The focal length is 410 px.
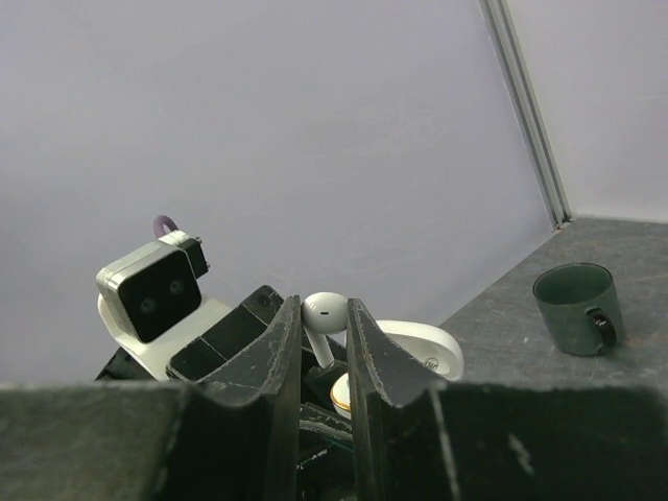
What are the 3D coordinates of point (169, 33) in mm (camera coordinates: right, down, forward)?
(-222, -297, 552)

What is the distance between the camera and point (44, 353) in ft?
1.834

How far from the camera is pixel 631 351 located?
1.589 feet

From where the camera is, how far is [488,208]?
2.643 feet

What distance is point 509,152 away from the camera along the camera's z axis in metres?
0.804

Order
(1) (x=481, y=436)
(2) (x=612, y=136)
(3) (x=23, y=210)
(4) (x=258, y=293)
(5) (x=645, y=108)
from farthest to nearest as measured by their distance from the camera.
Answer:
(2) (x=612, y=136), (5) (x=645, y=108), (3) (x=23, y=210), (4) (x=258, y=293), (1) (x=481, y=436)

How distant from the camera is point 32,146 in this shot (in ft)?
1.691

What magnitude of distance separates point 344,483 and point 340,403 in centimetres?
3.5

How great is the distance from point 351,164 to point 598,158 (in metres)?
0.454

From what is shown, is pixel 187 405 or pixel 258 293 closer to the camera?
pixel 187 405

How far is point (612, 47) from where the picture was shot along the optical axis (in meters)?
0.618

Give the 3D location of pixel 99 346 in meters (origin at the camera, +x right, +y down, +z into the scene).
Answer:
(-0.333, 0.136, 0.579)

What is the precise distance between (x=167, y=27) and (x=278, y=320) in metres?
0.578

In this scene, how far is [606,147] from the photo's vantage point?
70.9 cm

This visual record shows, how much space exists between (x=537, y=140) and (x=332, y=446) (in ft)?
2.658

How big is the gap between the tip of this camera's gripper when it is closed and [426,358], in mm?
44

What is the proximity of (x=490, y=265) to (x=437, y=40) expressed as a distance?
438 mm

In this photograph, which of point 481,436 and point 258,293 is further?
point 258,293

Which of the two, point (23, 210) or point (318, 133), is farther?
point (318, 133)

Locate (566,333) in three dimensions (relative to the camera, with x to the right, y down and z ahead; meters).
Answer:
(0.291, 0.102, 0.502)

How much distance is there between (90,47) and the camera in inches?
20.54

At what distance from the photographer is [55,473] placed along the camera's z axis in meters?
0.030

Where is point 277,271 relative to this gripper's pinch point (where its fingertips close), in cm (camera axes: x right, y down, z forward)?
(-8.7, 1.3, 51.6)

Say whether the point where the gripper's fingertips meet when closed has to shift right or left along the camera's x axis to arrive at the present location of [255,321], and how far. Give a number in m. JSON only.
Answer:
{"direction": "left", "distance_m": 0.039}

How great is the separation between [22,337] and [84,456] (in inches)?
26.03

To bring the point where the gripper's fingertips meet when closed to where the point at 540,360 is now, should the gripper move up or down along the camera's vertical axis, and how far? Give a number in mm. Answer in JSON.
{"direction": "down", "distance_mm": 124}

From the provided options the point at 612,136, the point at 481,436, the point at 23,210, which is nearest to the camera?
the point at 481,436
